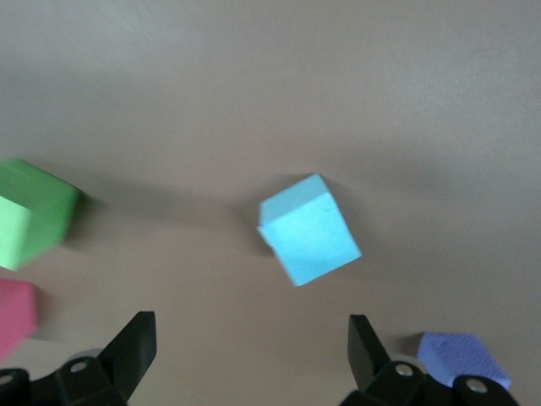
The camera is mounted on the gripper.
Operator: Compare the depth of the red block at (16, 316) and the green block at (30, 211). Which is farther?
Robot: red block
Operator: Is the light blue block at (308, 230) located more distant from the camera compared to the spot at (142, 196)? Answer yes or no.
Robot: No.
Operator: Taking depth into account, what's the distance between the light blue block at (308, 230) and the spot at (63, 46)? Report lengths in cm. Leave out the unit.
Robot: 24.6
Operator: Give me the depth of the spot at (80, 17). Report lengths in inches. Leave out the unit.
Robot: 10.1
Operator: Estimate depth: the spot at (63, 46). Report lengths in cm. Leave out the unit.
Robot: 26.3
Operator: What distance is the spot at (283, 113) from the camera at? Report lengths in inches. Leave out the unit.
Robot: 11.1
